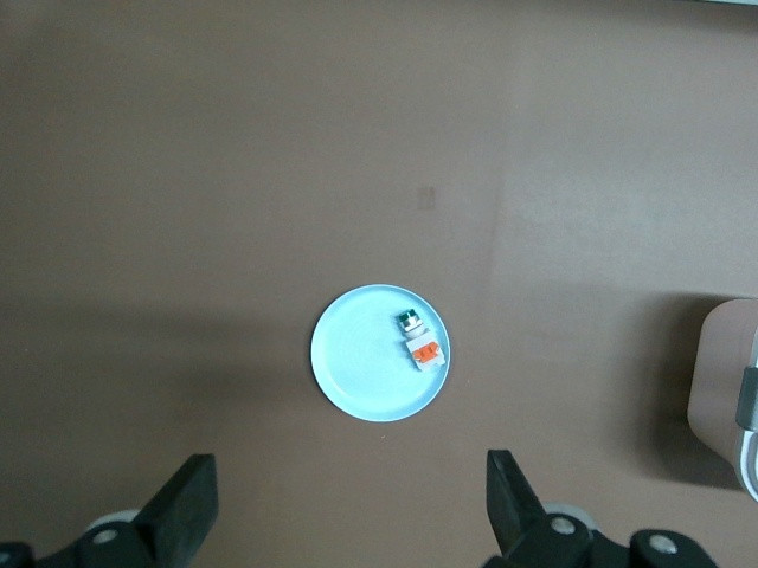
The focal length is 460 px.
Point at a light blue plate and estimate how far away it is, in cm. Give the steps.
Location: (364, 367)
Opposite edges: (312, 352), (450, 352)
Size in pixels = 450 - 312 = 138 px
Actual size: about 18.5 cm
Depth = focal length * actual size / size in pixels = 460 * 18.5 / 138 = 61.7 cm
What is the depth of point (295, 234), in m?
0.618
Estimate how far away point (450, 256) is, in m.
0.612
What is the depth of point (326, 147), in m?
0.608
